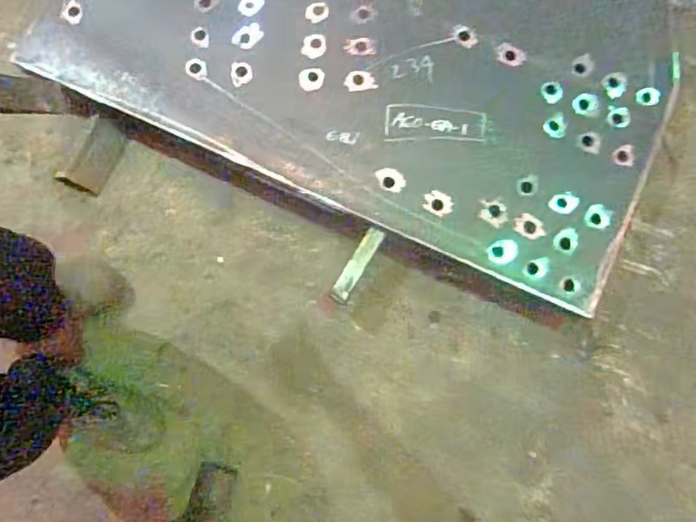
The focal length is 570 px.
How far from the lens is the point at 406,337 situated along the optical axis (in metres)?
1.10

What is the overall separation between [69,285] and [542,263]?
0.91m

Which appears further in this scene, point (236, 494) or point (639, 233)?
point (639, 233)

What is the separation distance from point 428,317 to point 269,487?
17.25 inches

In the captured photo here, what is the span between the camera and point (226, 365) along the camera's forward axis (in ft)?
3.58

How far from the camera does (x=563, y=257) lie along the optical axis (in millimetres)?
1020

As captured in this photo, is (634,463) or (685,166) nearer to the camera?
(634,463)

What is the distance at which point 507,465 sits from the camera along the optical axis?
3.370ft

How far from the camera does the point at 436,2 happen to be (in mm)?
1148

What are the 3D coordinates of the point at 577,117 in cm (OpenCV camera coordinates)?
(44.3, -27.7, 108.6)

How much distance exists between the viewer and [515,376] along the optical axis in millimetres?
1059

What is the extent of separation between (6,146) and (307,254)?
671mm

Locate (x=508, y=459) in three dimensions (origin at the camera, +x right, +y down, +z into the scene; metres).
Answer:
(0.292, 0.362, 1.026)

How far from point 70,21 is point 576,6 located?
1053mm

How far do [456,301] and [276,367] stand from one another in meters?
0.37

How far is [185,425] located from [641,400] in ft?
2.86

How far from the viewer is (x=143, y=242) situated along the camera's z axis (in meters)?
1.16

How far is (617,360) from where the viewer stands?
1.10 meters

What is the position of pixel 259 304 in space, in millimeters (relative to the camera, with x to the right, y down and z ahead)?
(-176, 86, 1124)

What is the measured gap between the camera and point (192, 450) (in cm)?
105.9

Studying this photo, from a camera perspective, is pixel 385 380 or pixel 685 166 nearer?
pixel 385 380
